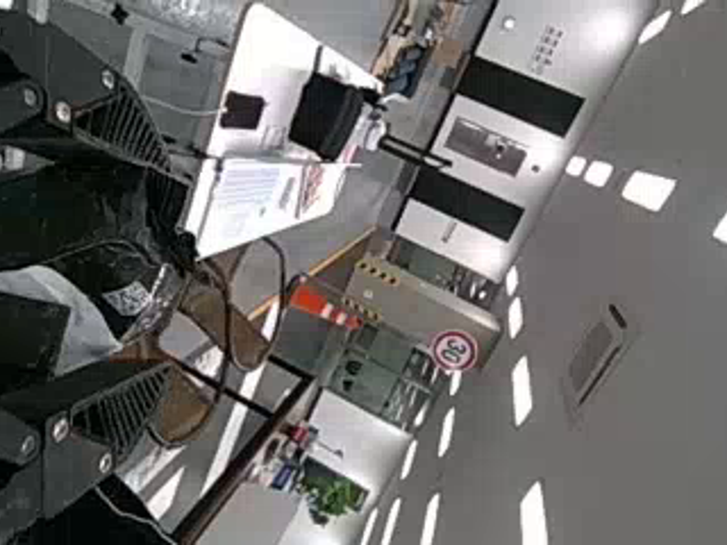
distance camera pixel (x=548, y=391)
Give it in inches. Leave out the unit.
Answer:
183
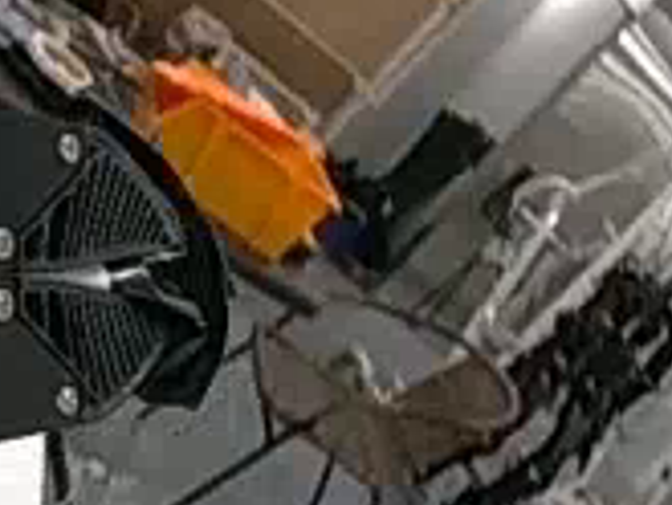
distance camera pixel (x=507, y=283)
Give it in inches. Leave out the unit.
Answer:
144
